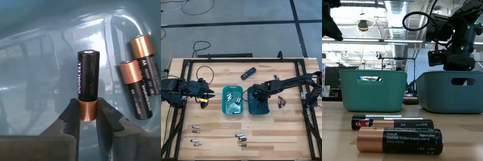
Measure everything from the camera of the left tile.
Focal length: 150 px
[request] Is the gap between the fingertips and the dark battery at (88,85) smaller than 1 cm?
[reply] no
